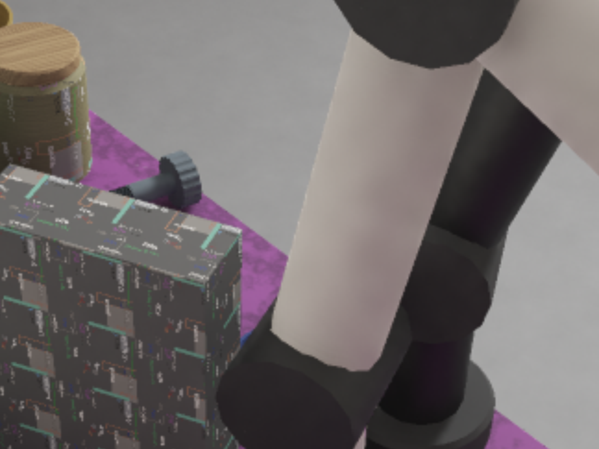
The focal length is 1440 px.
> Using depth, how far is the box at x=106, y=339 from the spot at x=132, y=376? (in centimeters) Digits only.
3.1
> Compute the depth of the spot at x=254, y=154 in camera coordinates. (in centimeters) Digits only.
257.3
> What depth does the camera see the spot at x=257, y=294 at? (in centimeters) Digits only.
118.9
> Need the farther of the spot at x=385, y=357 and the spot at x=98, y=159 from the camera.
spot at x=98, y=159
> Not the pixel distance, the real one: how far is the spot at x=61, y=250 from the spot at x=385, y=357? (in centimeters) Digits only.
20.6
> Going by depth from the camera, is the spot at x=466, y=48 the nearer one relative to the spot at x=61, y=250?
yes
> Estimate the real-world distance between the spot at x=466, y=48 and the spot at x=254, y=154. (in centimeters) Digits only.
191.5
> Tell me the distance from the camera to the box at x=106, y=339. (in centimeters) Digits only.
91.3
